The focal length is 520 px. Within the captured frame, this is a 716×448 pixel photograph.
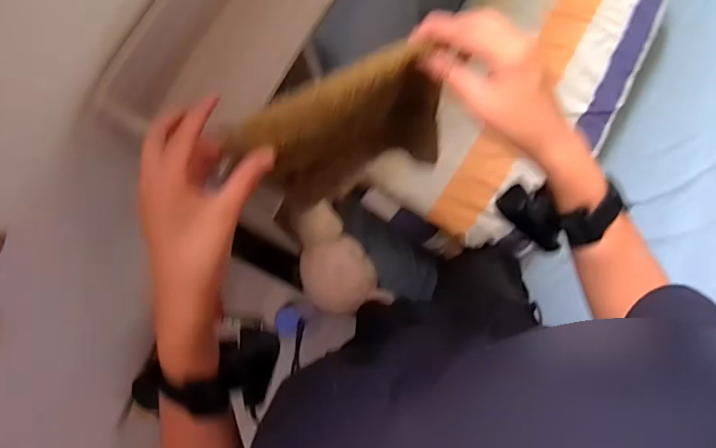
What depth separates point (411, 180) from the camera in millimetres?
795

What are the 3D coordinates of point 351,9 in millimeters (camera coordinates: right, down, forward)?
(-10, -258, 584)

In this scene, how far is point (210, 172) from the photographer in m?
0.348

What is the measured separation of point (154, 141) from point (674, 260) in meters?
1.015

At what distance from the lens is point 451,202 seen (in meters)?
0.808

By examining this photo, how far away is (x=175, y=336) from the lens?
1.059 feet

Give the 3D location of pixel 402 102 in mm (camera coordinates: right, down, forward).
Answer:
(34, -91, 381)

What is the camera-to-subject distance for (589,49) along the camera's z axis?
2.821 feet

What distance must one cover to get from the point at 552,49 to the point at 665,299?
66.1cm

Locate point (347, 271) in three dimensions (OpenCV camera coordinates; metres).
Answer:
(-0.018, 0.079, 0.853)

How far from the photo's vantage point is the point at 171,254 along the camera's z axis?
0.313 metres

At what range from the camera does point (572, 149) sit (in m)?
0.345

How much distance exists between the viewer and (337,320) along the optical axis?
91.2 centimetres

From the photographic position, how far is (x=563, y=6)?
86.5 cm
